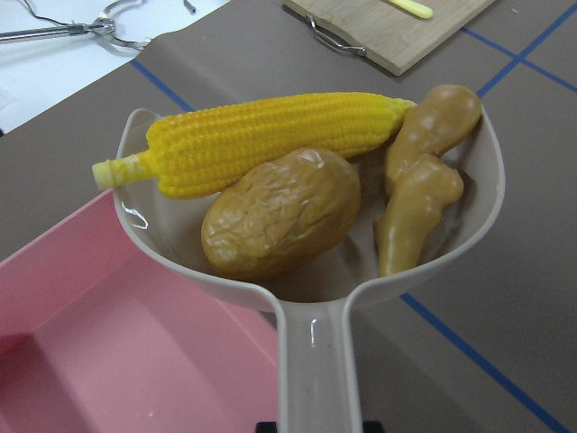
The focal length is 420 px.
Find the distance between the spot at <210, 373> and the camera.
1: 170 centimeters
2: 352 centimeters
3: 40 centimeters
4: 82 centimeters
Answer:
3: 40 centimeters
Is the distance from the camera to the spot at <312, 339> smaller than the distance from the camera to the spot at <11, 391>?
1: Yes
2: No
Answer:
1: Yes
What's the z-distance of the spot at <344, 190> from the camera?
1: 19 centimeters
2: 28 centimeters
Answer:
1: 19 centimeters
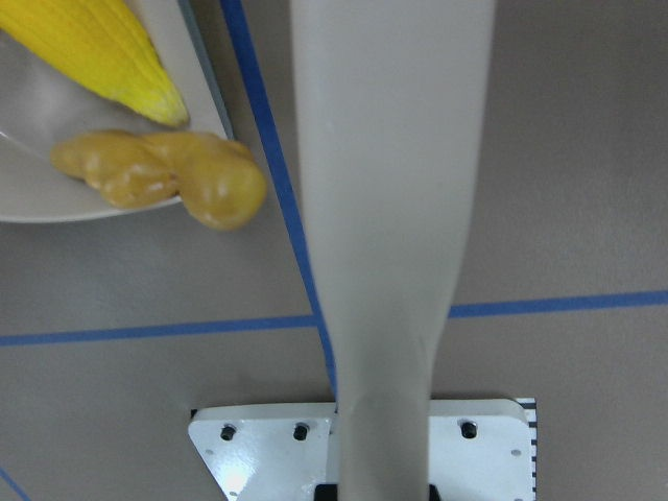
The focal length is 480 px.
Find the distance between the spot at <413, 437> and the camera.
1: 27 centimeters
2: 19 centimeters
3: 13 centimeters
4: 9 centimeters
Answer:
3: 13 centimeters
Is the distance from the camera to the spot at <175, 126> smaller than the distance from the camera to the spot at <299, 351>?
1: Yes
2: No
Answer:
1: Yes
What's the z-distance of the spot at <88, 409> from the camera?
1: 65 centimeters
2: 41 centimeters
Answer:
2: 41 centimeters
